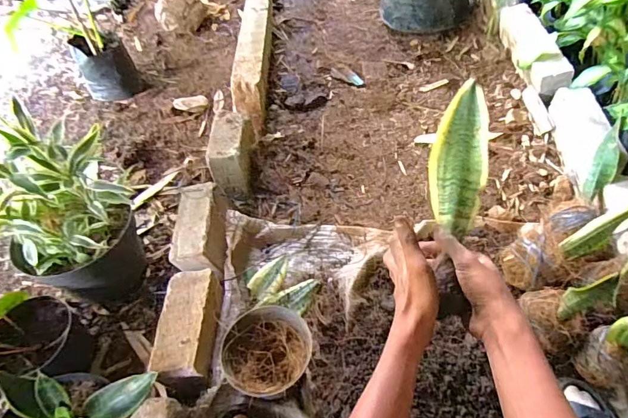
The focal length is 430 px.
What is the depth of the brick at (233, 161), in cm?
105.6
